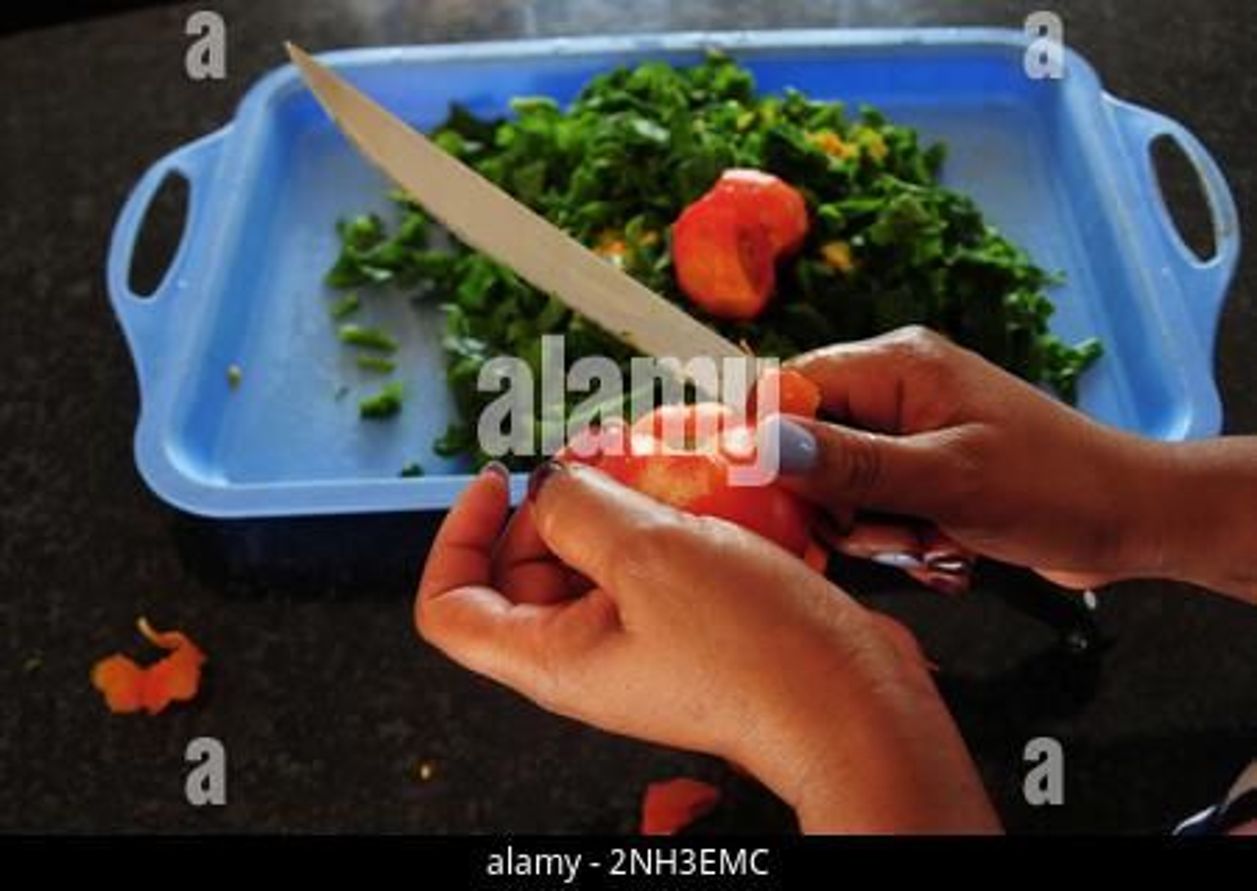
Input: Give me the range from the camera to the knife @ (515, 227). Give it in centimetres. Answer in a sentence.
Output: Seen from the camera, the knife @ (515, 227) lies at a depth of 58.5 centimetres.
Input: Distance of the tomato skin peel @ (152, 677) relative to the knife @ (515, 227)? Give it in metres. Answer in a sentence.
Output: The knife @ (515, 227) and the tomato skin peel @ (152, 677) are 0.198 metres apart.
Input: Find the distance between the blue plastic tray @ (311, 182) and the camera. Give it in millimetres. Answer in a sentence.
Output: The camera sees the blue plastic tray @ (311, 182) at a depth of 801 millimetres.
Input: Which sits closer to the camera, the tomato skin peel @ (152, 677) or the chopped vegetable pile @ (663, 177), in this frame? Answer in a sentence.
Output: Between the tomato skin peel @ (152, 677) and the chopped vegetable pile @ (663, 177), the one that comes first in depth is the tomato skin peel.
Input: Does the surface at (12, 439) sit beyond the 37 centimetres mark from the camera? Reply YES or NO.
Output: YES
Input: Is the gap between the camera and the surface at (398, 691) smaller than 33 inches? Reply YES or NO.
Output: YES
